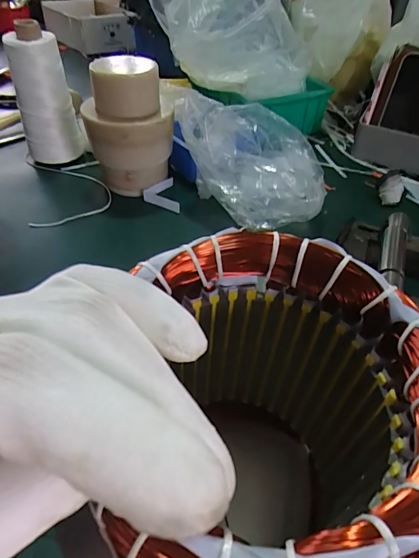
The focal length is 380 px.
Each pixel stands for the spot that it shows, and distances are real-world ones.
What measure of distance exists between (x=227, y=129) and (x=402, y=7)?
1.411ft

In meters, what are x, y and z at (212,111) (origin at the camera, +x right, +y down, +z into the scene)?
(0.004, -0.202, 0.457)

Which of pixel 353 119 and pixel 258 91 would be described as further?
pixel 353 119

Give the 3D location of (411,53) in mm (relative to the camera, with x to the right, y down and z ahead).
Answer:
(286, -319, 538)

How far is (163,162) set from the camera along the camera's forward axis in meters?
0.499

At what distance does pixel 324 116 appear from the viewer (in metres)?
0.694

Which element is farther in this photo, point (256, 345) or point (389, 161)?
point (389, 161)

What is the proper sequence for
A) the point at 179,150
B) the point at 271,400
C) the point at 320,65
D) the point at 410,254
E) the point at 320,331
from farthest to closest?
the point at 320,65
the point at 179,150
the point at 410,254
the point at 271,400
the point at 320,331

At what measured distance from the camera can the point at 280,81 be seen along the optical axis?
59.1cm

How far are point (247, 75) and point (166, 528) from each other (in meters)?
0.619

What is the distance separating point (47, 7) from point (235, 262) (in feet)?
4.056

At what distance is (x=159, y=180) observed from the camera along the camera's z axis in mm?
524

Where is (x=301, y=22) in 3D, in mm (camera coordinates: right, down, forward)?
(158, -442, 654)

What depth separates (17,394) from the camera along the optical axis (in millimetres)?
67

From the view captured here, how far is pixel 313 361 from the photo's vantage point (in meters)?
0.199

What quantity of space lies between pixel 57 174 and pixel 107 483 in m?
0.580

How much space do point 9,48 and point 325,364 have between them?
0.522 m

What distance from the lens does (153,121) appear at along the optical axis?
0.452 meters

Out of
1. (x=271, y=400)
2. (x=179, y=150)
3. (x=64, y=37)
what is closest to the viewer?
(x=271, y=400)

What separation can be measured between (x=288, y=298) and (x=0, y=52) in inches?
47.76

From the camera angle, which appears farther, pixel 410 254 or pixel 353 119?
pixel 353 119

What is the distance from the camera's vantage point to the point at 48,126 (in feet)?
1.692

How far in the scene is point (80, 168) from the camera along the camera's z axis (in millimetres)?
560
